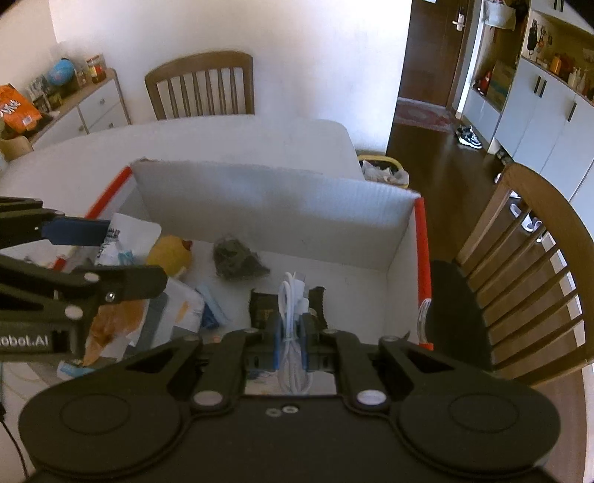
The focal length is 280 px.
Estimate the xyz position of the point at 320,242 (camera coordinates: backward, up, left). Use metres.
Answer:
(-0.267, 0.011, -0.028)

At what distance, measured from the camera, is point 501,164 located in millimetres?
1750

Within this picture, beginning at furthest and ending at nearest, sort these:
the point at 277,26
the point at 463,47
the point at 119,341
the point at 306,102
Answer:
the point at 463,47, the point at 306,102, the point at 277,26, the point at 119,341

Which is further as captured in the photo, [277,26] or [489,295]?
[277,26]

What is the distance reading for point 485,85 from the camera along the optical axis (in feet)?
5.39

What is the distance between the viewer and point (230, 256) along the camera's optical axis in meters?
0.26

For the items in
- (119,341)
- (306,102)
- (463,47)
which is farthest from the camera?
(463,47)

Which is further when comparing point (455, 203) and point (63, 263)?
point (455, 203)

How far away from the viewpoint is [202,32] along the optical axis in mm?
801

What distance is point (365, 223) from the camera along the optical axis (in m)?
0.23

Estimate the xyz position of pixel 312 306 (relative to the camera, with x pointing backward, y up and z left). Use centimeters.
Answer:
(-23.5, -4.5, -1.8)

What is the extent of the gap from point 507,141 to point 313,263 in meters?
2.28

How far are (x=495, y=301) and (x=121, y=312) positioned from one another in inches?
28.28

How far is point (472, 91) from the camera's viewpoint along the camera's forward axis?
1.87m

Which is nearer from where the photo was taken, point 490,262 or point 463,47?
point 490,262

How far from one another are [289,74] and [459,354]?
1.13 m

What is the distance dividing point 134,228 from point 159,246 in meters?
0.12

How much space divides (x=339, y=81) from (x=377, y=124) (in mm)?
270

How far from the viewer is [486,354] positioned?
1.661ft

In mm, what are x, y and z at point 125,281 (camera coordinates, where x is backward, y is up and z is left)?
(-111, -13, 76)

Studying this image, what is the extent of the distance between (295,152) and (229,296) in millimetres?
262

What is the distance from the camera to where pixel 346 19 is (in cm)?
74.5

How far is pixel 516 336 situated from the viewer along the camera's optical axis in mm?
449
